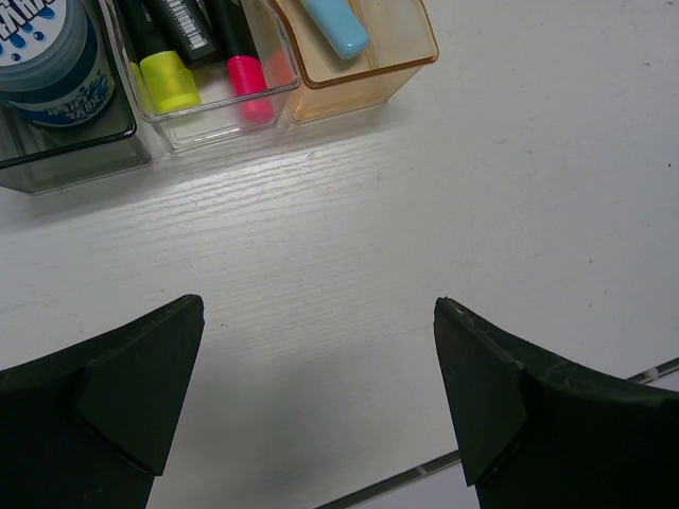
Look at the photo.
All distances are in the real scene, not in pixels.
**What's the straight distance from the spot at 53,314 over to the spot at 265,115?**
About 17.0 centimetres

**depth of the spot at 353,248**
About 28.2 centimetres

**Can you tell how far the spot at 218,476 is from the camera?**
About 25.9 centimetres

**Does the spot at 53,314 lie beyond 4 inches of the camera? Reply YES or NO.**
YES

